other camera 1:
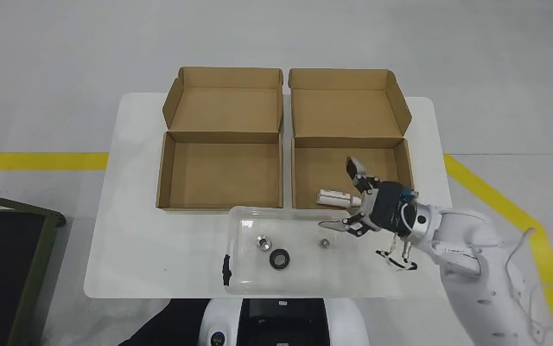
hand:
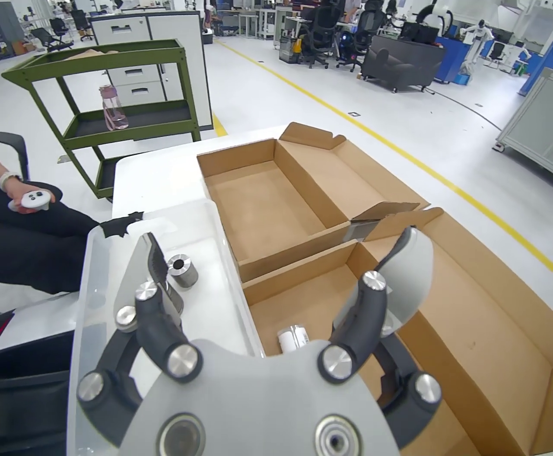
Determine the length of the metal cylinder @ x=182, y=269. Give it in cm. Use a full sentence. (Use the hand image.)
The actual length of the metal cylinder @ x=182, y=269 is close to 6.0 cm.

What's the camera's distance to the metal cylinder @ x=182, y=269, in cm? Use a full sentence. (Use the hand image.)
The camera is separated from the metal cylinder @ x=182, y=269 by 32.0 cm.

